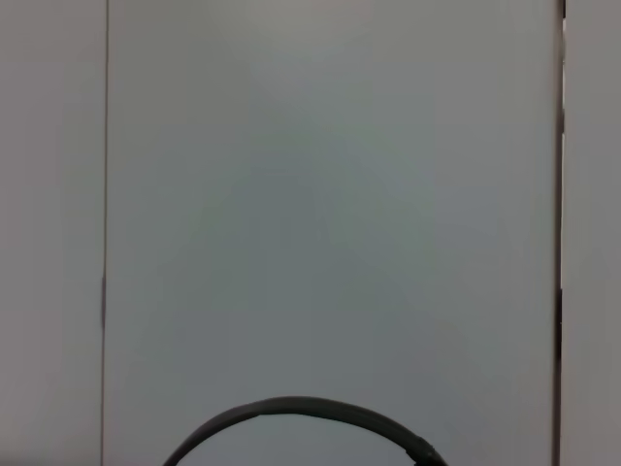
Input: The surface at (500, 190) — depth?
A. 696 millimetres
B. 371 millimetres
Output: B
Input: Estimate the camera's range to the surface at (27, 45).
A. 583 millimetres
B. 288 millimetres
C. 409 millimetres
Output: A
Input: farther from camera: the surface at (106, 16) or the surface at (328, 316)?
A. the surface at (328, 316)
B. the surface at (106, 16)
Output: B
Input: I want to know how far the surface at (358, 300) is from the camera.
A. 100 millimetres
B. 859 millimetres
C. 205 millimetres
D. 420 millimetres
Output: D
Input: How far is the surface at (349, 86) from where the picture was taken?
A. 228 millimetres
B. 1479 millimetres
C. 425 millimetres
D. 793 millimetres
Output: C
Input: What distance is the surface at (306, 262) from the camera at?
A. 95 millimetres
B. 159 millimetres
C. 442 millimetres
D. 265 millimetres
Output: C
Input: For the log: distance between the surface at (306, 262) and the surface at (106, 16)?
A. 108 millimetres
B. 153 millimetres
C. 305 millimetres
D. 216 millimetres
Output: C
